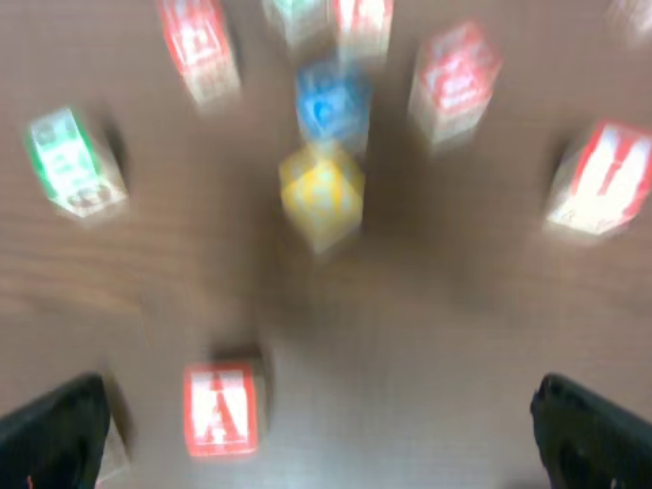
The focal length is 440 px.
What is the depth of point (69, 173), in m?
0.23
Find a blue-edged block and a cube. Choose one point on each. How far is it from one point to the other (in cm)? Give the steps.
Blue-edged block: at (333, 88), depth ≈ 23.0 cm
Cube: at (605, 177), depth ≈ 21.0 cm
Offset in the image plane ≈ 13.9 cm
Depth offset = 23.0 - 21.0 = 2.0 cm
Distance = sqrt(offset in the image plane^2 + depth offset^2) = sqrt(13.9^2 + 2.0^2) = 14.0 cm
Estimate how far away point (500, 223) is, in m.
0.24
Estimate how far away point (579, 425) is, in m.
0.08
